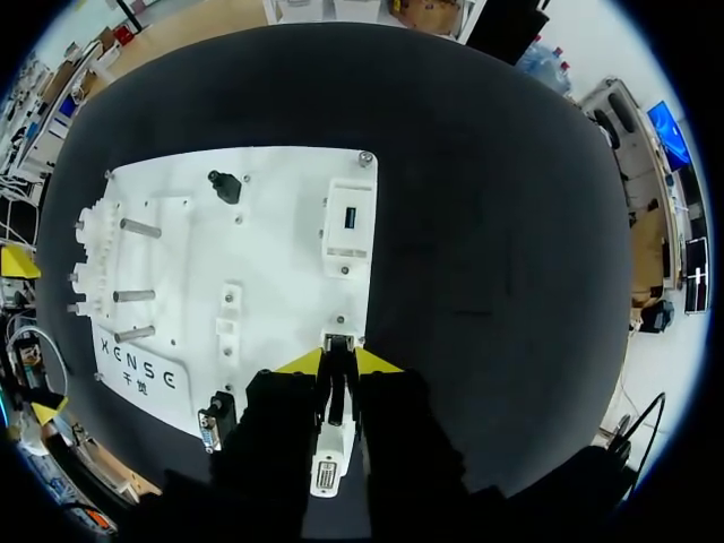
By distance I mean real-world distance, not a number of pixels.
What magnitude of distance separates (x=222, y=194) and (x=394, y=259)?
11.9 centimetres

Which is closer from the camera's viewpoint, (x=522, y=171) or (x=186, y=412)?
(x=186, y=412)

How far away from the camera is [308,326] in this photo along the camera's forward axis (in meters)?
0.151

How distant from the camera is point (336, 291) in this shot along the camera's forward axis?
153mm

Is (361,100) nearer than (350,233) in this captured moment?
No

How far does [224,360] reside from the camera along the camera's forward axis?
14.8 centimetres

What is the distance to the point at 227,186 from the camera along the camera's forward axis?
4.87 inches

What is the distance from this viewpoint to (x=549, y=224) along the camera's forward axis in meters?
0.166

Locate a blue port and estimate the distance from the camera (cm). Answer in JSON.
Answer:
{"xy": [351, 214], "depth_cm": 13.6}

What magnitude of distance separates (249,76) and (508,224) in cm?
28.1

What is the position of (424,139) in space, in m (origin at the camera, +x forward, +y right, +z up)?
(0.168, 0.061, 0.101)

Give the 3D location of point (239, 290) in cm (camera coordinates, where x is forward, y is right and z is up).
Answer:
(15.1, -7.5, -1.7)

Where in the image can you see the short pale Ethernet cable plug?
(333, 421)

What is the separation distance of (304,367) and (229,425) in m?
0.104

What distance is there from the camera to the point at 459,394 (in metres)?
0.156

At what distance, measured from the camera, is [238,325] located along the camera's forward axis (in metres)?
0.150

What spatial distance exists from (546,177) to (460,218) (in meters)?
0.130

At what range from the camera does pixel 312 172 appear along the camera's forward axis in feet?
0.519

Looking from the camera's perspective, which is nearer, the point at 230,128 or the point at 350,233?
the point at 350,233

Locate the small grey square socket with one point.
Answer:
(329, 339)
